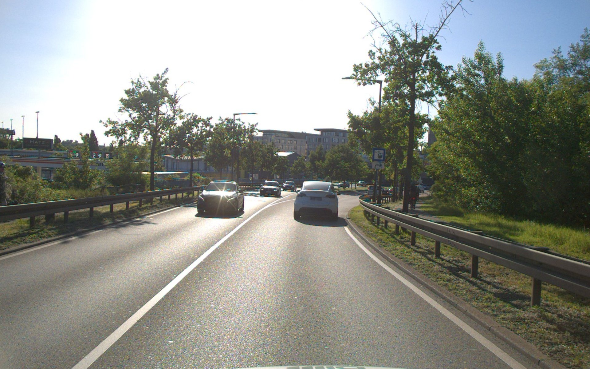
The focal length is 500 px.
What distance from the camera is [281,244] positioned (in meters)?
12.4

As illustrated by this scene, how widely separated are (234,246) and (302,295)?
5.10m

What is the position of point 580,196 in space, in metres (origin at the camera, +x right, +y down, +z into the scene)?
(12.43, 0.62, 21.99)

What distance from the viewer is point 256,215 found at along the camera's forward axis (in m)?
22.6

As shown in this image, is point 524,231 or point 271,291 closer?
point 271,291

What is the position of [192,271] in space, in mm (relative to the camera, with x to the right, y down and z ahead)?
(-1815, 1453, 8424)

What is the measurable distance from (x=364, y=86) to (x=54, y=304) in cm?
1055

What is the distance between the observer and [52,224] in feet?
45.8

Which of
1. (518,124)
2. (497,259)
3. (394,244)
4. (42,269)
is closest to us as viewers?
(497,259)

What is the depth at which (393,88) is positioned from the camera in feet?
48.5

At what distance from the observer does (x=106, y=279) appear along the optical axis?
7.62 metres

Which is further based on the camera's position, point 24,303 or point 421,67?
point 421,67

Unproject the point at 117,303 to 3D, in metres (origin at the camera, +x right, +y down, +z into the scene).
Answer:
(-2.30, 1.47, 6.28)

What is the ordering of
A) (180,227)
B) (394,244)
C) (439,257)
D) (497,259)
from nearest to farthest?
(497,259) < (439,257) < (394,244) < (180,227)

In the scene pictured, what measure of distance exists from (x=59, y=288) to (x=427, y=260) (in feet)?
21.2

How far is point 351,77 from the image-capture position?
1422 centimetres

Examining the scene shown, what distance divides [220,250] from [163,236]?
3.23 meters

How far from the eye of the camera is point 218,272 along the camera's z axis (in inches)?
332

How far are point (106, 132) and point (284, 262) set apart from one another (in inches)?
741

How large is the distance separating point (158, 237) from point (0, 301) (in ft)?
22.8

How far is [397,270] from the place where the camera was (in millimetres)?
9179

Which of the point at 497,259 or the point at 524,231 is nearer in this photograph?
the point at 497,259

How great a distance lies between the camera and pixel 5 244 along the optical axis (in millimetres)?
10112
